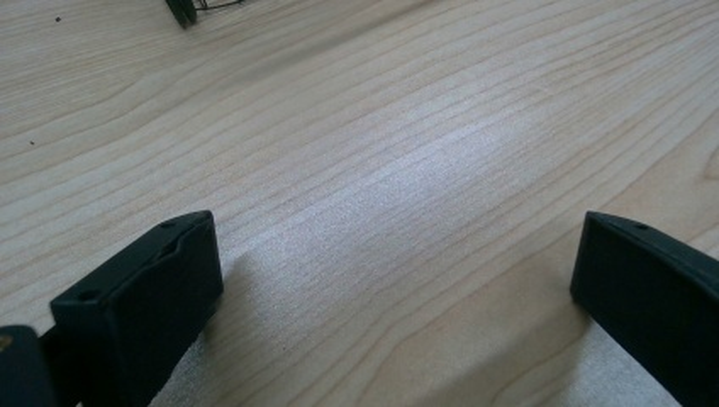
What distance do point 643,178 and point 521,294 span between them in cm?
5.7

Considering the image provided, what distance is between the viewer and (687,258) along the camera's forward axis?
0.06 meters

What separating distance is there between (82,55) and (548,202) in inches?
6.67

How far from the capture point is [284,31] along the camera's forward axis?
0.463 ft

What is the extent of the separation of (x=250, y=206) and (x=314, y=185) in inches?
0.77

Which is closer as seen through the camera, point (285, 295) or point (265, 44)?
point (285, 295)

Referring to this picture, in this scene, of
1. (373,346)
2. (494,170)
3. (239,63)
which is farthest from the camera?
(239,63)

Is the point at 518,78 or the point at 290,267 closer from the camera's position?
the point at 290,267

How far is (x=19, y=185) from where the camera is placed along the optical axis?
0.11 meters

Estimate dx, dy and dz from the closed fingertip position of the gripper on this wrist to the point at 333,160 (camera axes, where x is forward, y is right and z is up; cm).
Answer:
(0.1, -1.8, 2.1)

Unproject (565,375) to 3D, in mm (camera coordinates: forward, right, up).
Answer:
(87, 49, -41)

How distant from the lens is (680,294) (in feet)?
0.20

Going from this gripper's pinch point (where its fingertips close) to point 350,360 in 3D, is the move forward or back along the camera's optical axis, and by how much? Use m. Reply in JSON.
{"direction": "back", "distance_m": 0.025}

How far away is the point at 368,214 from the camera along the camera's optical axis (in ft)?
0.35

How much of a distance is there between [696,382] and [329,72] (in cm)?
12.3

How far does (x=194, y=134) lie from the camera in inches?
4.68

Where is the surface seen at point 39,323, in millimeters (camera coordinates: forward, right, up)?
(92, -81, -30)

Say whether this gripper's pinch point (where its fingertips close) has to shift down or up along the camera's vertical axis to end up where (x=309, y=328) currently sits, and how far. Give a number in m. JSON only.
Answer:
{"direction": "down", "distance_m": 0.024}

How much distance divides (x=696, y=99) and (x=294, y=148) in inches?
5.45

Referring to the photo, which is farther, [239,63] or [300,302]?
[239,63]

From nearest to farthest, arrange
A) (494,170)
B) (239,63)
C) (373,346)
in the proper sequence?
(373,346) < (494,170) < (239,63)

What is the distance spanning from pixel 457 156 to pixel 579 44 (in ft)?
0.24

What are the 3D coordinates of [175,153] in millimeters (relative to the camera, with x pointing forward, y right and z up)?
(116, -58, 16)

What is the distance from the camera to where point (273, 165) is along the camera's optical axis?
114 mm

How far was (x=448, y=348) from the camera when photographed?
90 mm

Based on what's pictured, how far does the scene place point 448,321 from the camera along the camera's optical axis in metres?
0.09

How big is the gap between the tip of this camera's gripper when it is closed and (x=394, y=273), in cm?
1.9
